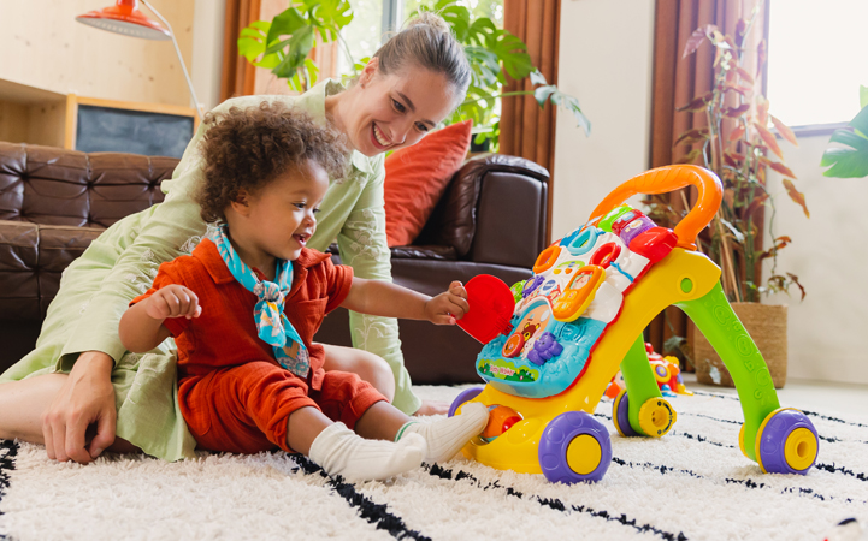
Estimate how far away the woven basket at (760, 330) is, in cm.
212.3
